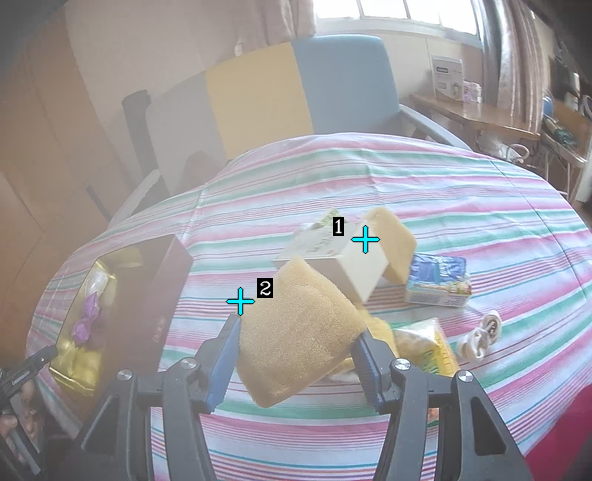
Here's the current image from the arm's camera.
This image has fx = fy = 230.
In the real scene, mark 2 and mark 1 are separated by 164 millimetres, point to point.
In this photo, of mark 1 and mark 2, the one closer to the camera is mark 1.
